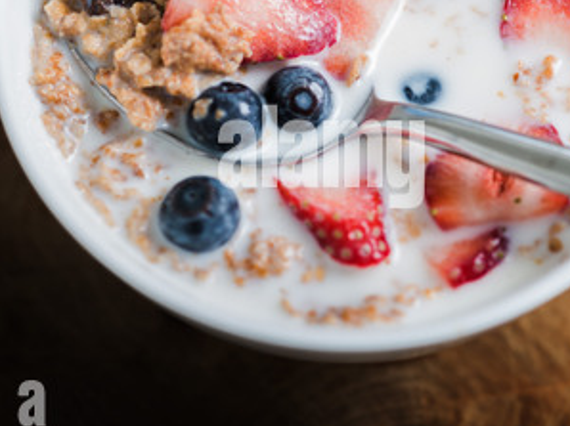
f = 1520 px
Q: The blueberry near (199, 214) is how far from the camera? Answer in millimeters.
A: 257 mm.
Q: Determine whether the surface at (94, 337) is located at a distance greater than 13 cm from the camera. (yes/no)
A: Yes.
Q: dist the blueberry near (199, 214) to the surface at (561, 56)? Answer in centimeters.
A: 7.2 cm.
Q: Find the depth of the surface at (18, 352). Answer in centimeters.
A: 31.9 cm.
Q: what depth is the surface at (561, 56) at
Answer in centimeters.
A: 27.6 cm.
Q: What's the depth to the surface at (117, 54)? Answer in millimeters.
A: 267 mm.
